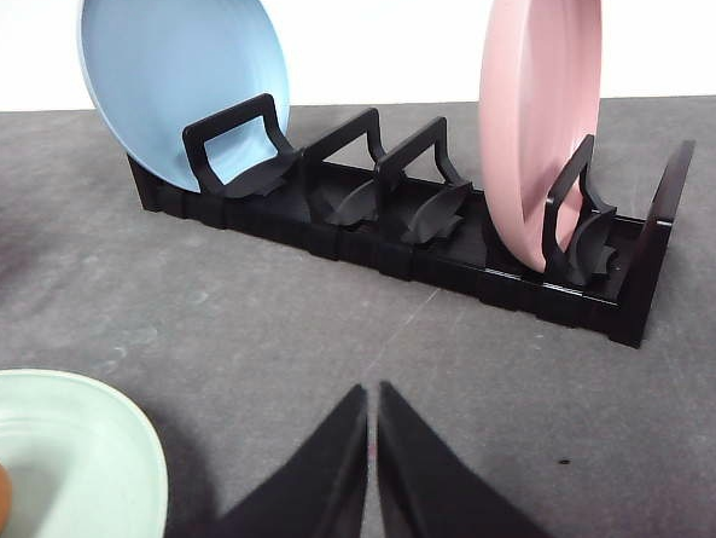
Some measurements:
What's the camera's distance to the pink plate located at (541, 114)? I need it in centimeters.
36.0 cm
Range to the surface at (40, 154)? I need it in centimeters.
61.6 cm
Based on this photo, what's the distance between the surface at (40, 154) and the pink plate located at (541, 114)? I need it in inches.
21.2 in
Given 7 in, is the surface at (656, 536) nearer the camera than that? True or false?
false
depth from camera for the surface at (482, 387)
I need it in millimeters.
285 mm
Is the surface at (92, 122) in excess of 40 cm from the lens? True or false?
true
